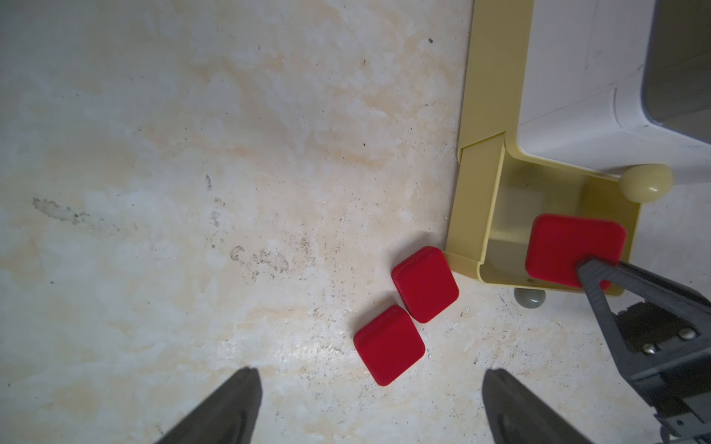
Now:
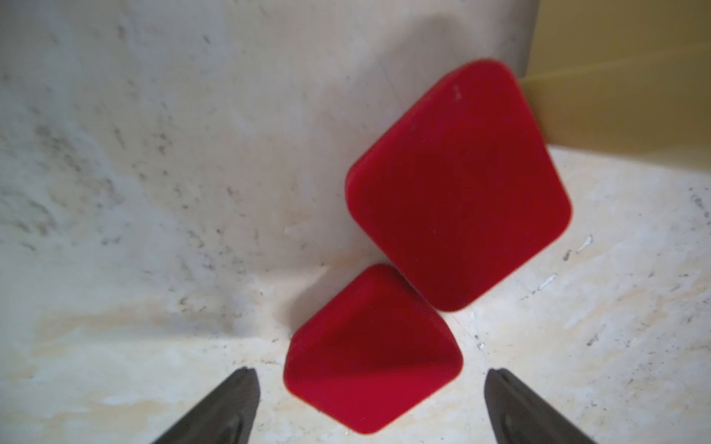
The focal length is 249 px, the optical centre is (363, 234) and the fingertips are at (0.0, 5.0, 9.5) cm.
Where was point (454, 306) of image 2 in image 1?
[424, 320]
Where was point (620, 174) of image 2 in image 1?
[475, 285]
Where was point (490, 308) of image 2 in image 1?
[433, 335]
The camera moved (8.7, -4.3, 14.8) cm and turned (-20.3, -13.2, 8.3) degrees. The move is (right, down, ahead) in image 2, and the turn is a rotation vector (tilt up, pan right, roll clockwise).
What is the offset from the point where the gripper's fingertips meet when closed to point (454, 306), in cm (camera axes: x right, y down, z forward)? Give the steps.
In image 1: (424, 320)
Lens distortion: small, but non-square pixels can throw off triangulation
Estimated depth ≈ 8.7 cm
Right of the camera ≈ 3.2 cm
Down from the camera ≈ 2.3 cm
From the fingertips = (right, down, depth) − fingertips = (3.2, 2.3, 8.7) − (0.0, 5.0, 9.5) = (3.2, -2.7, -0.8) cm
Between the fingers? no
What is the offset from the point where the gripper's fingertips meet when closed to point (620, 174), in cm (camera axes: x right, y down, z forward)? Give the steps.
In image 1: (475, 285)
Lens distortion: small
Corrected for the turn = (475, 285) rotated by (20.3, 13.2, -8.3) degrees = (555, 173)
Shift in x = 555 − 620 = -65 px
Pixels from centre = 555 − 363 = 192 px
Depth = (focal length × move right − pixels from centre × move ahead) / shift = (249 × 8.7 − 192 × 14.8) / (-65) = (2166.3 − 2841.6) / (-65) = -675.3 / (-65) = 10.4 cm
Right of the camera = (x − centre x) × depth / focal length = (620 − 363) × 10.4 / 249 = 10.7 cm
Down from the camera = (y − centre y) × depth / focal length = (174 − 234) × 10.4 / 249 = -2.5 cm
From the fingertips = (right, down, depth) − fingertips = (10.7, -2.5, 10.4) − (0.0, 5.0, 9.5) = (10.7, -7.5, 0.9) cm
Between the fingers? no
